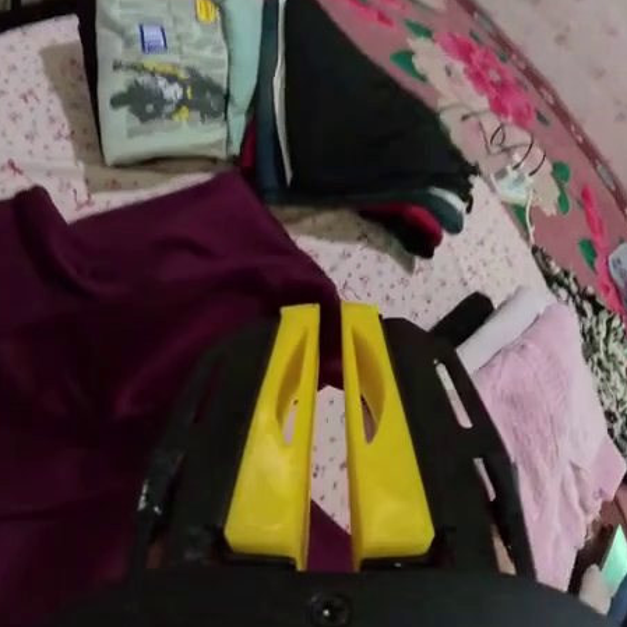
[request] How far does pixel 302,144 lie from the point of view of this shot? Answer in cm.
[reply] Pixel 302,144 lies at roughly 47.5 cm from the camera.
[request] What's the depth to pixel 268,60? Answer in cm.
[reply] Pixel 268,60 appears at a camera distance of 45.9 cm.
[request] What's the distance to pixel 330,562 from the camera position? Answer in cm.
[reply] Pixel 330,562 appears at a camera distance of 40.0 cm.
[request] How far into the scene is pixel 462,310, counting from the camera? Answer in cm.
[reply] The range from the camera to pixel 462,310 is 61.4 cm.
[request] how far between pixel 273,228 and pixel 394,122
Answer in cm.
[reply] The Euclidean distance from pixel 273,228 to pixel 394,122 measures 23.5 cm.
